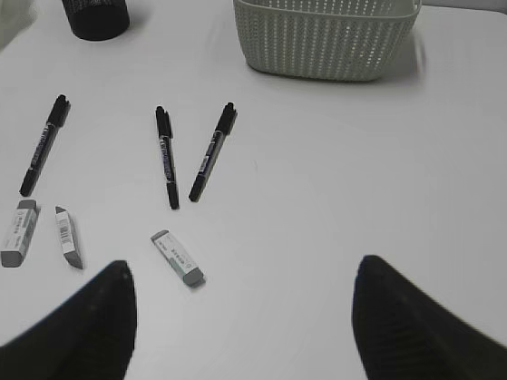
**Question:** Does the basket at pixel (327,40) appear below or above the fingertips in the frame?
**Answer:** above

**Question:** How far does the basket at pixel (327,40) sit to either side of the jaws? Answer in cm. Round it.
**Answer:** 9 right

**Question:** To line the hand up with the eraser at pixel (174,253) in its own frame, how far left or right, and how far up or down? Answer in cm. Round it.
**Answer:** 6 left, 12 down

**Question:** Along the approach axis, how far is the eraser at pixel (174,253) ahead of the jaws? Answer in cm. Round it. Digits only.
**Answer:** 22

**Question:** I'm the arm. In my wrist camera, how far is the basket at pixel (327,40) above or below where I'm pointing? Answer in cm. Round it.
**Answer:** 3 up

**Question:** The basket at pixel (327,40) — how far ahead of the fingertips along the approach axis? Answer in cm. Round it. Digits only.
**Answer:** 40

